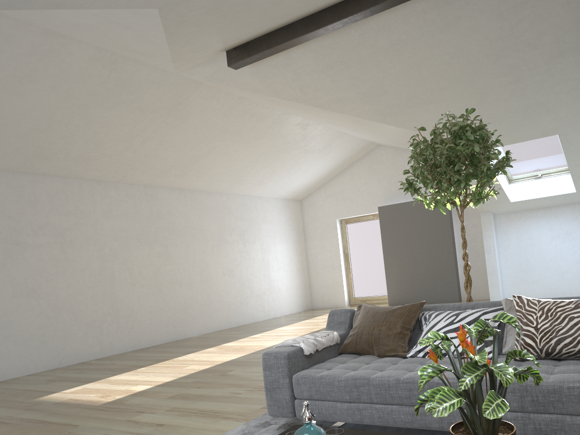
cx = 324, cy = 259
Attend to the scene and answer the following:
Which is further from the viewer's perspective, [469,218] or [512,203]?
[469,218]

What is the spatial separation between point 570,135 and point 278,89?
4.02 m

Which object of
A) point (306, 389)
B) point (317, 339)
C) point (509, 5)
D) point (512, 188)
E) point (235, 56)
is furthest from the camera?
point (512, 188)

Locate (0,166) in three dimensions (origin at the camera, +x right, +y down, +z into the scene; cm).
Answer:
(-429, -123, 666)

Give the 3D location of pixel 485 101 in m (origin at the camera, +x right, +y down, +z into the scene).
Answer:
(2.05, -2.01, 6.39)

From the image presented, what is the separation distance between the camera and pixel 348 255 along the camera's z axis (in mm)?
12345

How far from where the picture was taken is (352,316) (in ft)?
12.0

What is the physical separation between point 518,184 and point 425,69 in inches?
148

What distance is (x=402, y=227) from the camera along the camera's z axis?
11.0 m

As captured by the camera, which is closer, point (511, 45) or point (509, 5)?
point (509, 5)

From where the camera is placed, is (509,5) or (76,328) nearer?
(509,5)

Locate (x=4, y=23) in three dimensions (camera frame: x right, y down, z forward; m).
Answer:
(-3.05, -2.24, 4.79)

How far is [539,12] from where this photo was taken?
16.5 feet

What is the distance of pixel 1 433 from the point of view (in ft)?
12.8

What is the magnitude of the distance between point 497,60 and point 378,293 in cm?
702

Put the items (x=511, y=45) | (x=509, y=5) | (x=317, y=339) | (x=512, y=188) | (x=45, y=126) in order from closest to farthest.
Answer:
1. (x=317, y=339)
2. (x=509, y=5)
3. (x=511, y=45)
4. (x=45, y=126)
5. (x=512, y=188)

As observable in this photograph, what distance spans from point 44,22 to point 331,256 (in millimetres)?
8474

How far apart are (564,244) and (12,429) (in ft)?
27.7

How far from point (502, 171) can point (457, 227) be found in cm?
730

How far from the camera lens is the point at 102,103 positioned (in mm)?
6381

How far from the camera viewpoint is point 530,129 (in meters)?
6.87

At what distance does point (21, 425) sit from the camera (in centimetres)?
409

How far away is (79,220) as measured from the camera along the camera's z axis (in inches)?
301
